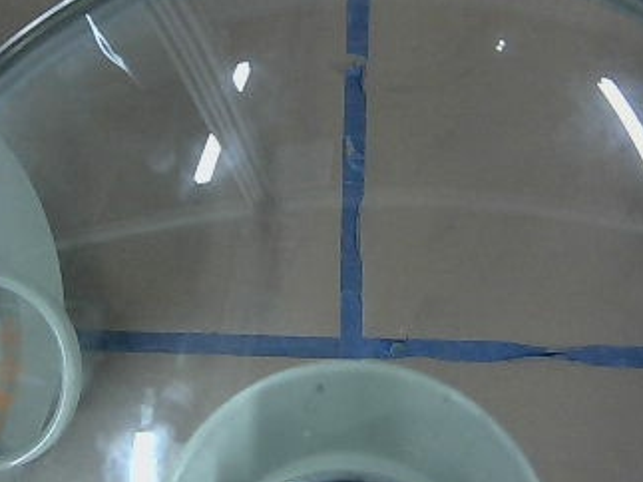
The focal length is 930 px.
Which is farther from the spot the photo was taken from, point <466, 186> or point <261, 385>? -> Point <466, 186>
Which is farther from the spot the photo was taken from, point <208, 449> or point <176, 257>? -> Point <176, 257>
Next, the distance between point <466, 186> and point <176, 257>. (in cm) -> 13.7 centimeters
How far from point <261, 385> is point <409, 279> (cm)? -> 27.0 centimeters
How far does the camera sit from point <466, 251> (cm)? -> 42.8 centimeters
